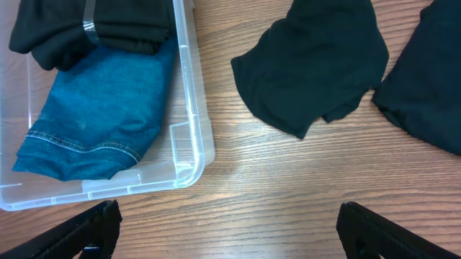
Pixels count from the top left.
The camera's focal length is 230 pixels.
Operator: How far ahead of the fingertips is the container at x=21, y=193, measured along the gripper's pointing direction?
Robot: 16.6 centimeters.
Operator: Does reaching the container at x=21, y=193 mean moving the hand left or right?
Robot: Left.
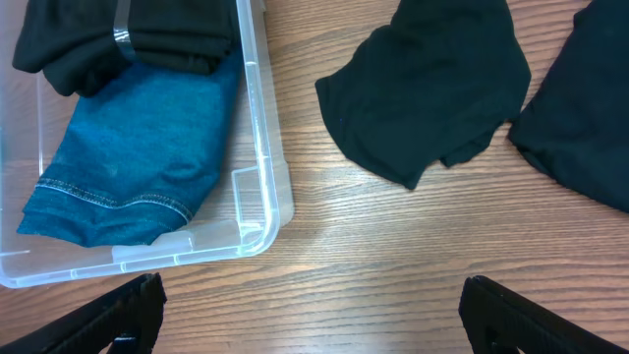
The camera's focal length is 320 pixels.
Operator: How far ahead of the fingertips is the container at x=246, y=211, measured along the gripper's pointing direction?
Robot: 26.1 centimeters.
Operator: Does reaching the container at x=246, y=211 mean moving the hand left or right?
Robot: Left.
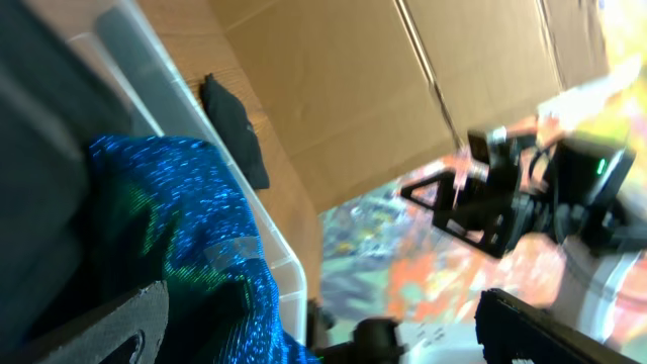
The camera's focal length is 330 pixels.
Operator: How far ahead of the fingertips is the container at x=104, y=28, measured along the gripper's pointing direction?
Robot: 18.2 centimeters.
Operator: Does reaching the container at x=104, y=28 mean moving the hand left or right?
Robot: Left.
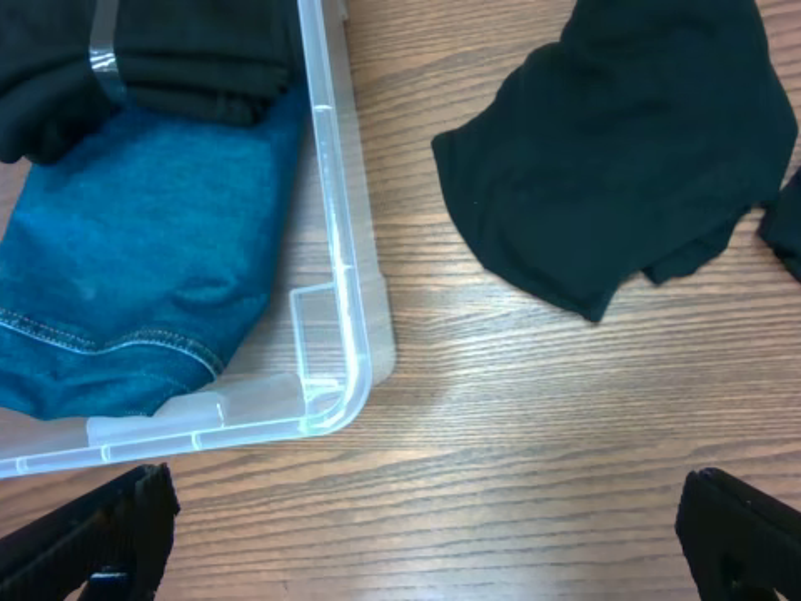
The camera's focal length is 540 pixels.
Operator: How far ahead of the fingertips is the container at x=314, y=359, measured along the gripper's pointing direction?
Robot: 26.1 centimeters.
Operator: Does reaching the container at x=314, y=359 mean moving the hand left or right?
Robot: Left.
